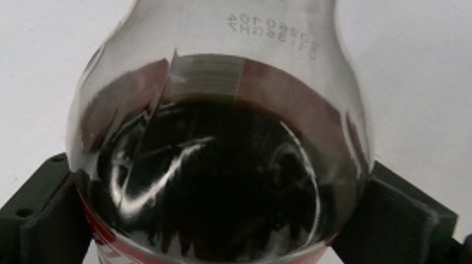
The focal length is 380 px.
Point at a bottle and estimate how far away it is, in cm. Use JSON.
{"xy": [218, 145], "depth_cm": 6.8}
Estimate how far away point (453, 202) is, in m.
0.214
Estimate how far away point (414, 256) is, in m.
0.079
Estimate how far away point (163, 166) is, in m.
0.069
